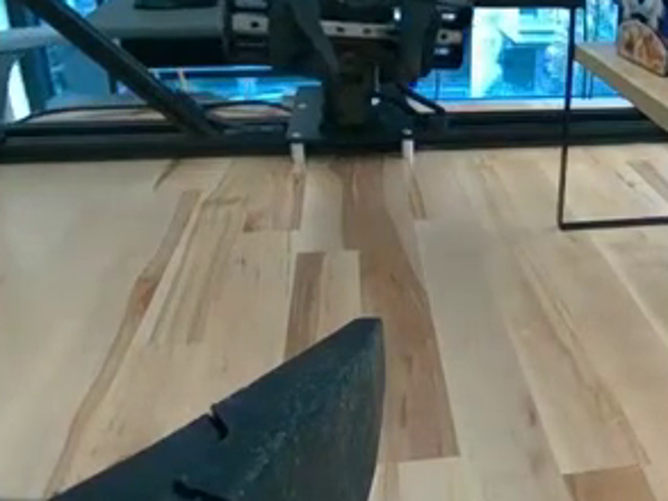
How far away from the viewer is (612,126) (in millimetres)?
761

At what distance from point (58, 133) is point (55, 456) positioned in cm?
48.6

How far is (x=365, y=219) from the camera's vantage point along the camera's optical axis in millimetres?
605

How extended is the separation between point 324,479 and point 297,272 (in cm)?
44.9

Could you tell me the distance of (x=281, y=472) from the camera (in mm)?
72

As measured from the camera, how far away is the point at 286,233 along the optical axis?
592mm

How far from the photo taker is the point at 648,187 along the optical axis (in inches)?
24.81

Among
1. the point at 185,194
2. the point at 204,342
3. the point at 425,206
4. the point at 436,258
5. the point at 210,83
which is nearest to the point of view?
the point at 204,342

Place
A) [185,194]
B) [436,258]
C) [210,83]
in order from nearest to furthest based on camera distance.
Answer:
[436,258]
[185,194]
[210,83]

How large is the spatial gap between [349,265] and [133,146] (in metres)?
0.328

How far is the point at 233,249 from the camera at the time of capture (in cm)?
57.3

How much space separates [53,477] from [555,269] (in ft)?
1.059

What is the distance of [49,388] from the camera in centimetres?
43.1

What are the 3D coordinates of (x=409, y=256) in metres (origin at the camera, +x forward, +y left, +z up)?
(0.541, -0.056, -0.004)

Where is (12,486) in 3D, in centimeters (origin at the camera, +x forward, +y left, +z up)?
(36.7, 13.8, -10.4)

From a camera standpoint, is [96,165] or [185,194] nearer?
[185,194]

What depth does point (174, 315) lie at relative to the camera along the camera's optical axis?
0.493m

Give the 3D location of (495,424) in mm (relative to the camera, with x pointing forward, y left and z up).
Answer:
(367, -82, -88)

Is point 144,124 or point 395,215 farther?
point 144,124

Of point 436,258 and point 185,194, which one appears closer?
point 436,258

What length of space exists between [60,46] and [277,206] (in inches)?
16.24

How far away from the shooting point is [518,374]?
40.2 centimetres

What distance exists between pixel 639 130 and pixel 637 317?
383 millimetres
